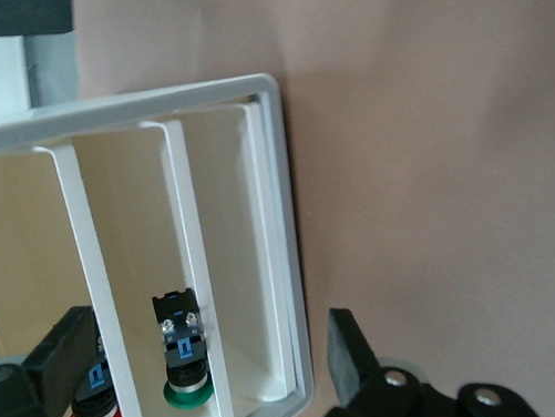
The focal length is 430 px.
> If I exchange the positions of the red button near column 92, row 413 and the green button near column 184, row 373, which way does the red button near column 92, row 413 travel in this photo, left or right?
right
> With 12 o'clock as straight ahead, which is closer to the direction of the red button near column 92, row 413 for a viewer at the camera looking where it looks: 3 o'clock or 9 o'clock?
9 o'clock
